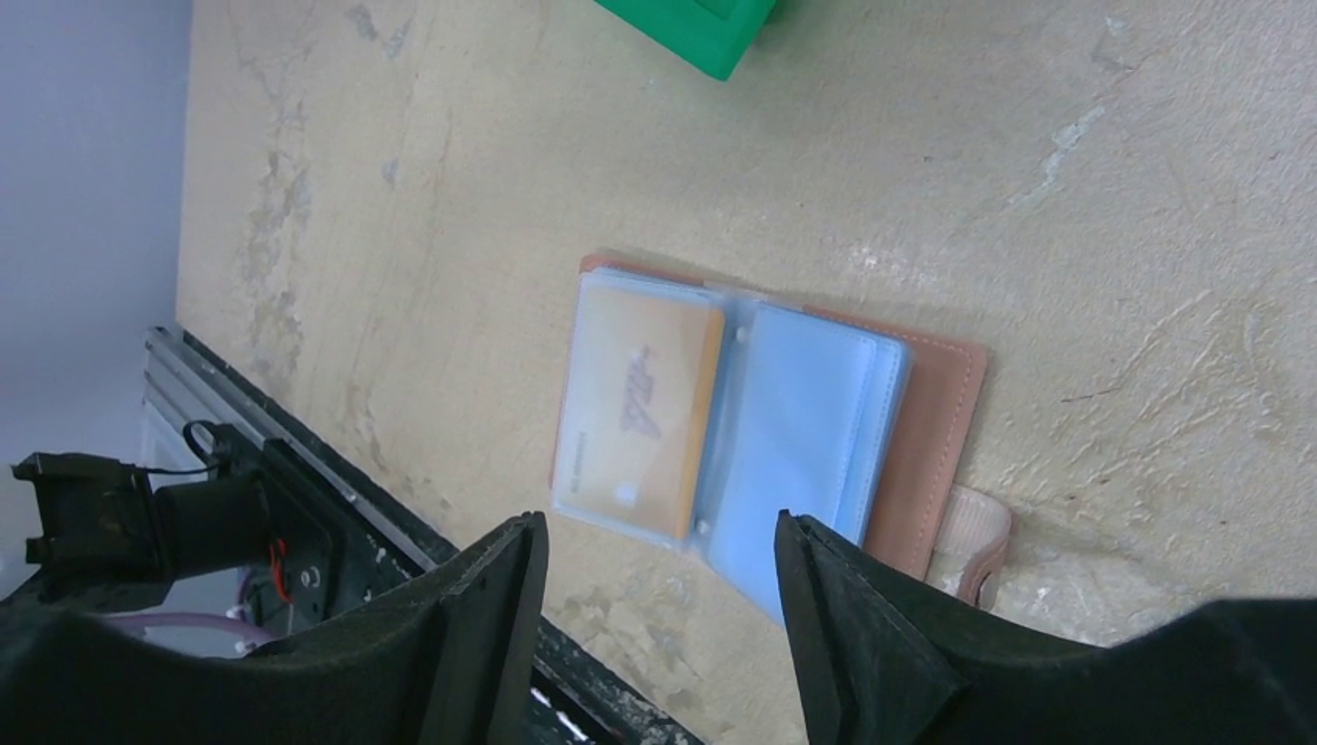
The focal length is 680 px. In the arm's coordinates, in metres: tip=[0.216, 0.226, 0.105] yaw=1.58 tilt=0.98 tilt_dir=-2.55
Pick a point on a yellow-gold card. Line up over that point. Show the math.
Yellow-gold card: pixel (646, 345)
Going straight down, the gripper lands at: (814, 460)
Gap right in the picture ≈ -0.068 m
Gap up in the picture ≈ 0.036 m
Picture right, in the arm's axes = (cos(yaw), sin(yaw)) = (cos(1.58), sin(1.58)) = (-0.009, 1.000)
Picture up, in the arm's axes = (-sin(yaw), cos(yaw)) = (-1.000, -0.009)
Move = gap right * picture right + gap up * picture up = -0.068 * (-0.009, 1.000) + 0.036 * (-1.000, -0.009) = (-0.035, -0.068) m
Target = tip + move = (0.216, 0.226) + (-0.035, -0.068) = (0.181, 0.158) m
Length of the move = sqrt((-0.035)^2 + (-0.068)^2) = 0.076 m
Lined up before the move (within 0.02 m)? 0.076 >= 0.02, so no
